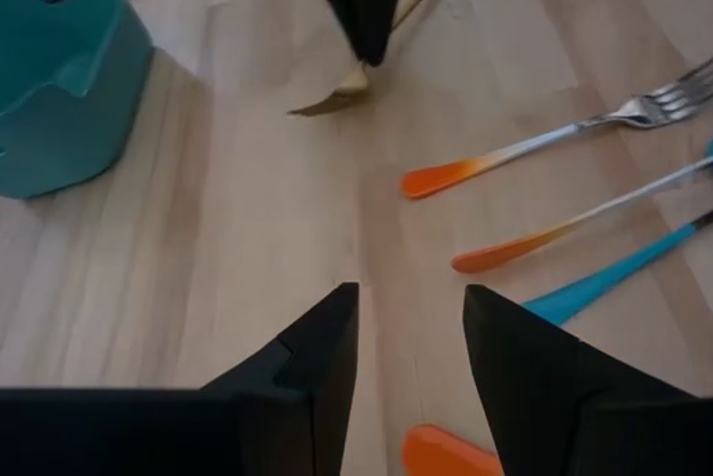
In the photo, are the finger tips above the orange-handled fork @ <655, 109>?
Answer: no
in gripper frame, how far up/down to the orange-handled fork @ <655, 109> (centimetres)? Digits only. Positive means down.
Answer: -3.7
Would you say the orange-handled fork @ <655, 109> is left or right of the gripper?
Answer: right
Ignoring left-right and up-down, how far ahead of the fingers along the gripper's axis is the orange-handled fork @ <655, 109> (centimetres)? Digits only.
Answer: 13.7
